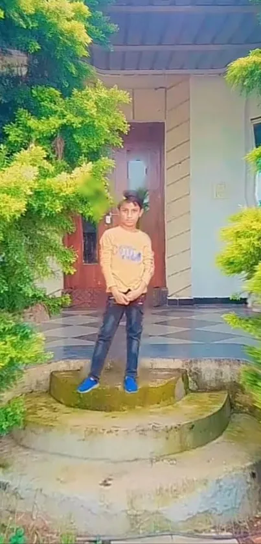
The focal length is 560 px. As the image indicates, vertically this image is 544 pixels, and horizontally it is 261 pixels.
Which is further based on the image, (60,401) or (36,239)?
(60,401)

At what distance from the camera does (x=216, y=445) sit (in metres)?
2.44

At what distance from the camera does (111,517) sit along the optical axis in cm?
207

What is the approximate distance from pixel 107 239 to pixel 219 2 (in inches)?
104

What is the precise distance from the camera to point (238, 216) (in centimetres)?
230

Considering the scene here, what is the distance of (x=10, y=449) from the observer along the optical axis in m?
2.44

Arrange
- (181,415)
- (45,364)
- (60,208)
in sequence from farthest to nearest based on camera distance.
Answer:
(45,364)
(181,415)
(60,208)

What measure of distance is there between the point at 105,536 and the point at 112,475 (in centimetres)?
22

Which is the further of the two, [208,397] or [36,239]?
[208,397]

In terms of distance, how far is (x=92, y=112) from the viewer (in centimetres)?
231

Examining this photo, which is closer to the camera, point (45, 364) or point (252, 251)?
point (252, 251)

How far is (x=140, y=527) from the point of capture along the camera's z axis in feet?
6.76

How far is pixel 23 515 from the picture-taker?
7.02 feet

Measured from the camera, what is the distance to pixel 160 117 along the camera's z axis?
20.9 ft

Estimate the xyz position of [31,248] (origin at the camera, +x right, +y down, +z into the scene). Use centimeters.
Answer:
(-39, -9, 221)

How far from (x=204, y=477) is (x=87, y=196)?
116 centimetres

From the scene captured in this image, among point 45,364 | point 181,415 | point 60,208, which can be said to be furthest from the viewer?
point 45,364

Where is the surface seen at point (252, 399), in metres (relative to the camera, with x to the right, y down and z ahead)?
(0.61, 0.64, 2.84)

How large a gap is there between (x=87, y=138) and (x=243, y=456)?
57.7 inches

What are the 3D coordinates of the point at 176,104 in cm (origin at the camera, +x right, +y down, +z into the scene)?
(52, -188, 634)

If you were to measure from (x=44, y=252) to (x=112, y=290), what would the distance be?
0.50m

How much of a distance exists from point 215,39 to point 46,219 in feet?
12.3

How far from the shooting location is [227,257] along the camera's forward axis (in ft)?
7.06
